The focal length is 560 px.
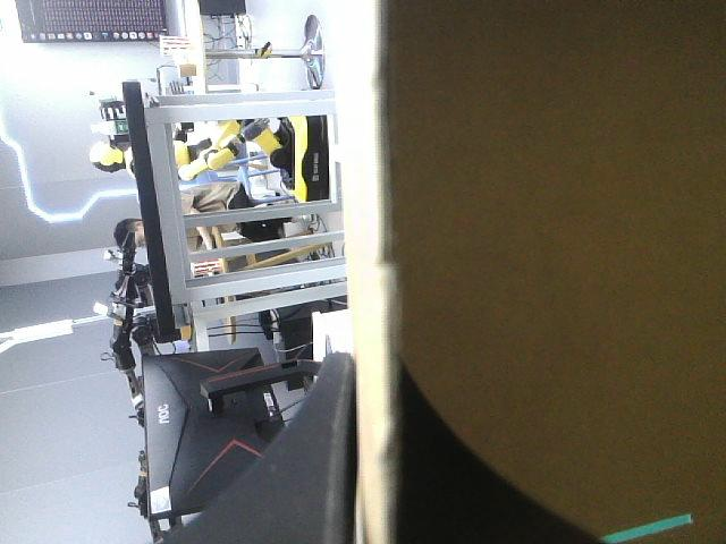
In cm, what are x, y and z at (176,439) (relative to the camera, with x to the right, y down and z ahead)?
(-45.3, 48.7, 140.6)

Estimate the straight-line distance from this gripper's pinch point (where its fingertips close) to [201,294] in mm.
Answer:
1603

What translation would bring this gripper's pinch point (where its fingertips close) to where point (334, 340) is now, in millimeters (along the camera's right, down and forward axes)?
(-72, 247, 1490)

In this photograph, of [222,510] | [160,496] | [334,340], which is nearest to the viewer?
[222,510]

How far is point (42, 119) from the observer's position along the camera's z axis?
4361 millimetres

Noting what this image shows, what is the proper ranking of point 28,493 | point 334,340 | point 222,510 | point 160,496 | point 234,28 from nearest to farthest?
point 222,510 < point 160,496 < point 334,340 < point 28,493 < point 234,28

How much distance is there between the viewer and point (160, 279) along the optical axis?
1.57m

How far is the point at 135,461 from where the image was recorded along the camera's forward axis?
10.032 ft

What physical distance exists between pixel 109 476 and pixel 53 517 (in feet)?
0.98

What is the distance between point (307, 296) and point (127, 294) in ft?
2.10

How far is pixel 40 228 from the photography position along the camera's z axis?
4.53 meters

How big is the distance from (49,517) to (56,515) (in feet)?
0.10

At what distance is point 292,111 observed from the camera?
1584 millimetres

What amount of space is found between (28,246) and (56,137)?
0.91m

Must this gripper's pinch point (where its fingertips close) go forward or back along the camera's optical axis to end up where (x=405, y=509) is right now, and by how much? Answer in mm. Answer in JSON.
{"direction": "back", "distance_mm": 56}

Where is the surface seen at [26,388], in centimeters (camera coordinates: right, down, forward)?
(-208.3, 90.8, 356.1)

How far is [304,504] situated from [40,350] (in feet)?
14.60

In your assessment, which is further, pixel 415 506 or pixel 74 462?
pixel 74 462

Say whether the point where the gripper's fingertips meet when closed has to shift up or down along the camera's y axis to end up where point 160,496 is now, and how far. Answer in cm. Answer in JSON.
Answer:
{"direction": "down", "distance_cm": 53.0}

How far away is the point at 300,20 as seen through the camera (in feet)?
10.93

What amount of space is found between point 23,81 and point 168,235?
3.60m

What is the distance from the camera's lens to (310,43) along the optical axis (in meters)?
3.22

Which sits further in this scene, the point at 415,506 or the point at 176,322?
the point at 176,322

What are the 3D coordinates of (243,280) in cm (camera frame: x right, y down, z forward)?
(-34.7, 11.0, 169.1)

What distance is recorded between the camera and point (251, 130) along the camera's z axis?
2766mm

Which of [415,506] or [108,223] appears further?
[108,223]

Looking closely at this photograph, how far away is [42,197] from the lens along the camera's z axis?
4.48 metres
